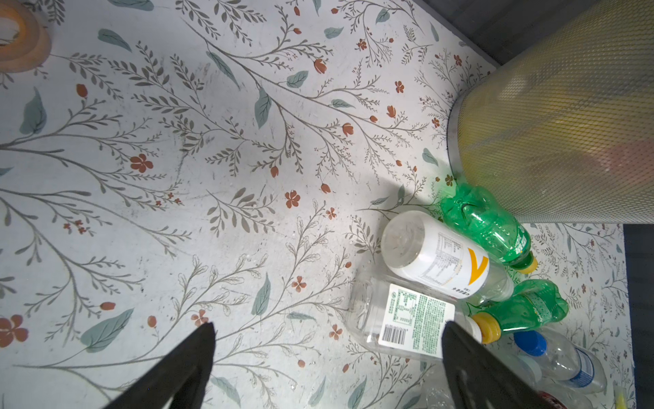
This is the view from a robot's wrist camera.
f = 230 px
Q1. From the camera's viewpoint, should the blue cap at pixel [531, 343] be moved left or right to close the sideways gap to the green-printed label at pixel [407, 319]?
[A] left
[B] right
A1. A

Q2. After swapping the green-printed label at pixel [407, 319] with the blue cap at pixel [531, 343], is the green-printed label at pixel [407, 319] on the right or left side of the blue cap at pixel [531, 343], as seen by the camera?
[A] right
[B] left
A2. A

